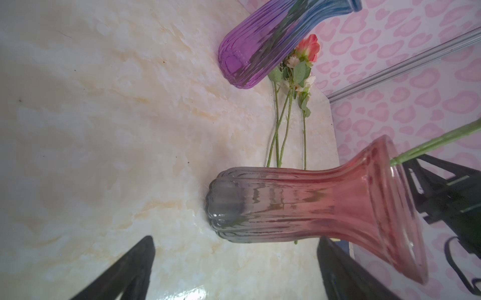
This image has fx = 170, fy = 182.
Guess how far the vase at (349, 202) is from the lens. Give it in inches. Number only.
4.9

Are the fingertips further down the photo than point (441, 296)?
no

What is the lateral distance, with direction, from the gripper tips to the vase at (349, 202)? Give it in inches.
right by 3.5

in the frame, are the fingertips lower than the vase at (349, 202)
yes

